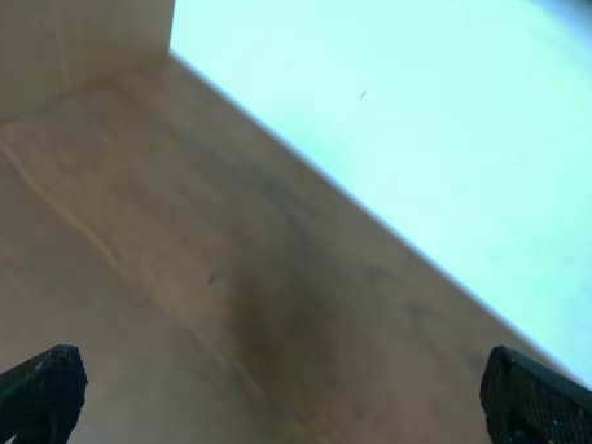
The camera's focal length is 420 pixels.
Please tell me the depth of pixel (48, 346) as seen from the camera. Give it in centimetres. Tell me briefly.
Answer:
The z-distance from the camera to pixel (48, 346) is 44.9 centimeters.
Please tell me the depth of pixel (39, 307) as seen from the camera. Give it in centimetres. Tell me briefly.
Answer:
The z-distance from the camera to pixel (39, 307) is 46.8 centimeters.
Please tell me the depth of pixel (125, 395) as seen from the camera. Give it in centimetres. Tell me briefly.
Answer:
The z-distance from the camera to pixel (125, 395) is 45.2 centimeters.
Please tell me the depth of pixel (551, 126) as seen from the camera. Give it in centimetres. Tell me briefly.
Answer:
The z-distance from the camera to pixel (551, 126) is 50.2 centimeters.
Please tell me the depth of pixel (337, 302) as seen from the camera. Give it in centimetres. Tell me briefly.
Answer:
The z-distance from the camera to pixel (337, 302) is 61.7 centimeters.
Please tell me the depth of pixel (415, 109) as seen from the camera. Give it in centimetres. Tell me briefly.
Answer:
The z-distance from the camera to pixel (415, 109) is 58.1 centimeters.
